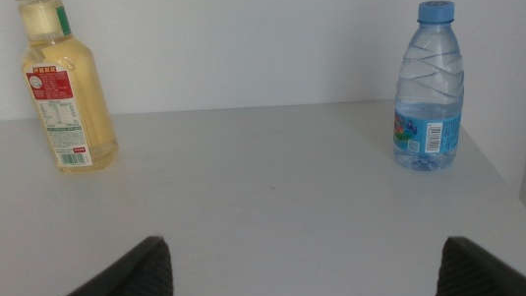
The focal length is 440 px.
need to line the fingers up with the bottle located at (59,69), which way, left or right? left
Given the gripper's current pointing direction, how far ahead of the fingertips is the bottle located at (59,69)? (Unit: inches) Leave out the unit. 13.5
